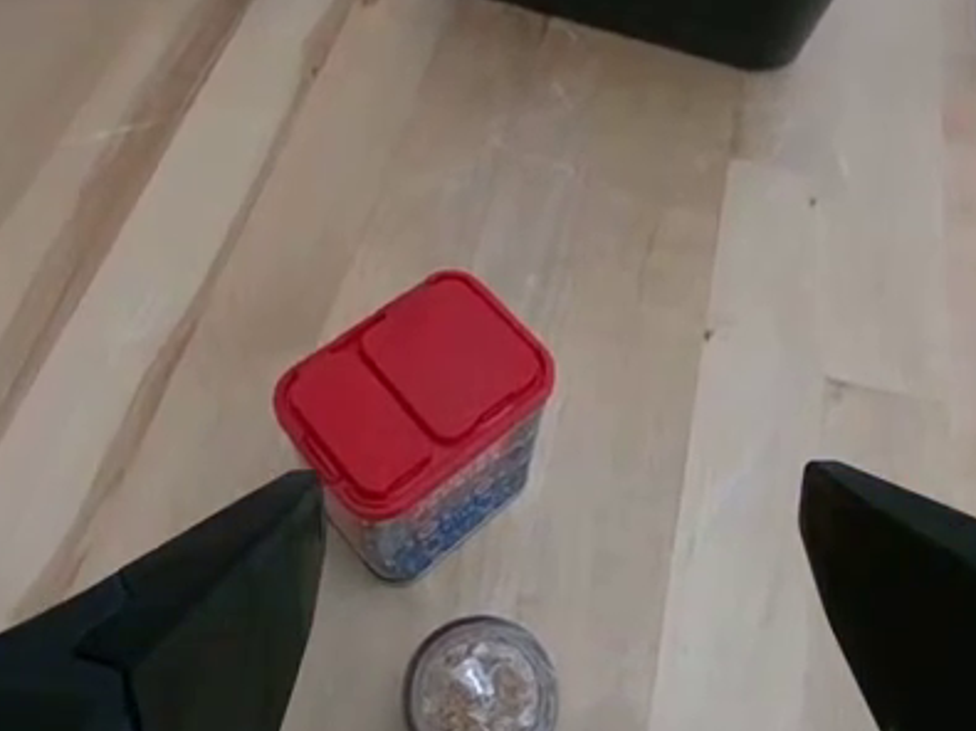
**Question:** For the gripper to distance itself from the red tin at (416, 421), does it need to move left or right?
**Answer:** Right.

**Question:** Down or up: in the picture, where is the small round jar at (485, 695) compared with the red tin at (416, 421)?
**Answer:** Down.

